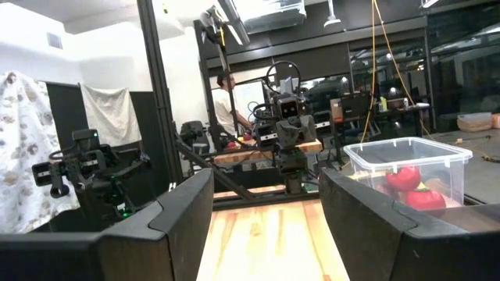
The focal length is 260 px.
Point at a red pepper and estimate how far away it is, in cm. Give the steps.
Location: (403, 180)
Edges: (387, 181), (419, 177)
Size in pixels = √((419 − 387)² + (181 − 177)²) = 32 px
True size ≈ 5.6 cm
Distance = focal length × true size / size in pixels = 260 × 5.6 / 32 = 45.5 cm
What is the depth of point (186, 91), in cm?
375.8
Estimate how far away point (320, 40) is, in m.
3.848
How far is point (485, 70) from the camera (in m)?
3.851
